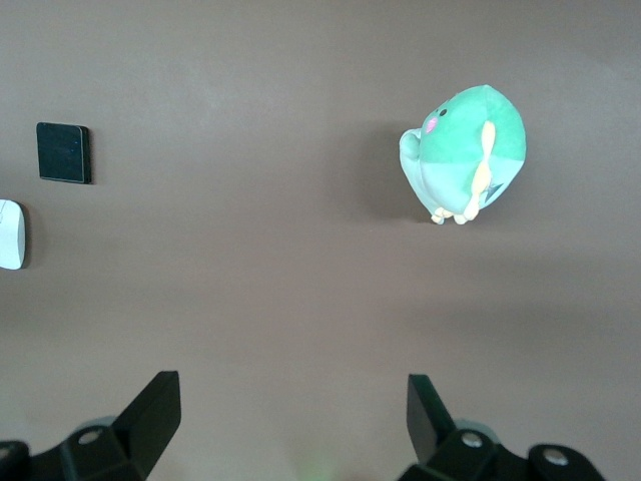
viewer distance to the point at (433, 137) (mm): 390
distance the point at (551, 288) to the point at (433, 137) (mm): 332
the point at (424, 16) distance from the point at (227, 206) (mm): 376
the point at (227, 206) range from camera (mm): 583
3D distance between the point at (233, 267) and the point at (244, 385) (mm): 204
